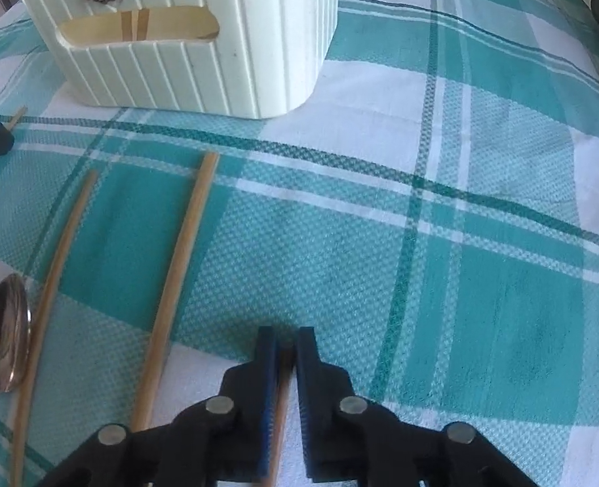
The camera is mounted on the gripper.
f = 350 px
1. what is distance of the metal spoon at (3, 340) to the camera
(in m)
Depth: 0.103 meters.
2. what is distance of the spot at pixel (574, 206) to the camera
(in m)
Depth: 0.145 meters.
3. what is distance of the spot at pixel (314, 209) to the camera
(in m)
Depth: 0.146 meters.
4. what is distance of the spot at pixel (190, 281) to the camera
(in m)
Depth: 0.133 meters.
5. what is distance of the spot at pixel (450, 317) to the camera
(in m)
Depth: 0.126 meters.
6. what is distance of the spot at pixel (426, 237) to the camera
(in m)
Depth: 0.140 meters.
